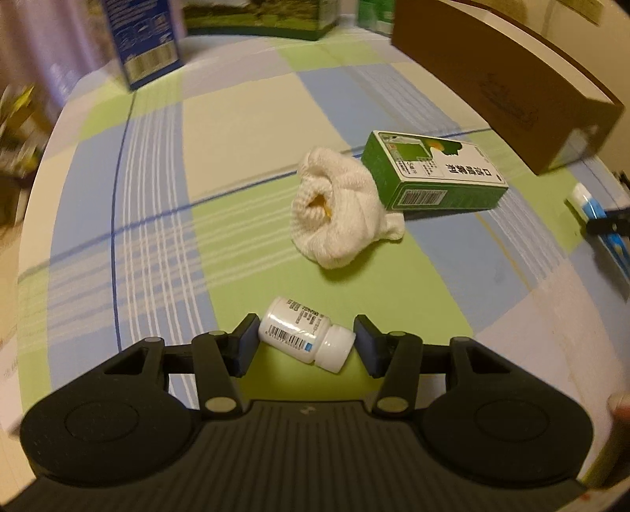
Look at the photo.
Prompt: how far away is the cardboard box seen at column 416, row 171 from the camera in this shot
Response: 18.0 cm.

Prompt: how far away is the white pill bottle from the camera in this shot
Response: 13.9 cm.

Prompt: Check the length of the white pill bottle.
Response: 4.6 cm.

